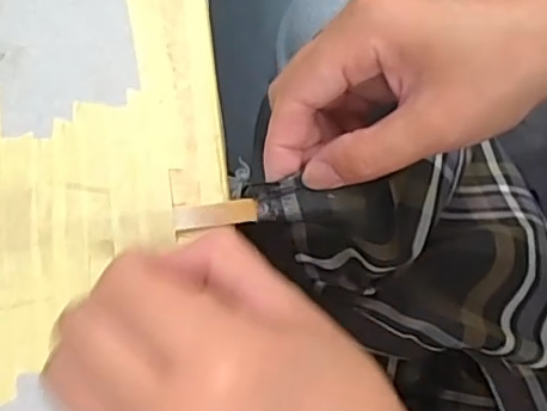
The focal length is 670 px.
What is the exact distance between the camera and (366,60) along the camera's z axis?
24.2cm

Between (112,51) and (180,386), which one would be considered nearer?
(180,386)

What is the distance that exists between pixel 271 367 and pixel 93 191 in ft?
0.397

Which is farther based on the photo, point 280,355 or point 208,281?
point 208,281

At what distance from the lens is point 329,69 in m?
0.246

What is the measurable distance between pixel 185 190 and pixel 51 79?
3.00 inches

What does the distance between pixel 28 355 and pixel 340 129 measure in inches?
6.09

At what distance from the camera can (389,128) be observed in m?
0.245

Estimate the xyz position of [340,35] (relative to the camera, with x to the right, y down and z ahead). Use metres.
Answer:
(0.025, -0.062, 0.242)

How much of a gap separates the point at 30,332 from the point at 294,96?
0.449ft

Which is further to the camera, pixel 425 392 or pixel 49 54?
pixel 425 392

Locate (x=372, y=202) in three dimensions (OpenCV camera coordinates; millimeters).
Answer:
(41, -1, 278)

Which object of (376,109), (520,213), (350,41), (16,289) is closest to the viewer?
(350,41)

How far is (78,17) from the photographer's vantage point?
0.950 ft

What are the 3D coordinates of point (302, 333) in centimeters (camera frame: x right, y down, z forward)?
(0.9, 3.9, 20.7)

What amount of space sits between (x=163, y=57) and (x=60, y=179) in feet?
0.225

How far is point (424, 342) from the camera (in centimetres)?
35.3

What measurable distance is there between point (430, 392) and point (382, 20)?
29.0 centimetres

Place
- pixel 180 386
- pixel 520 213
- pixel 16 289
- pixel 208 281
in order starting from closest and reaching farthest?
pixel 180 386 < pixel 208 281 < pixel 16 289 < pixel 520 213

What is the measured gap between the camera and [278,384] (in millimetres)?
191

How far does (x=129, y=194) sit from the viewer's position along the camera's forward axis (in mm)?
273

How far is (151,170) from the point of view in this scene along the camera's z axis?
0.907ft

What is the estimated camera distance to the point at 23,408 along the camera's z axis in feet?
0.838
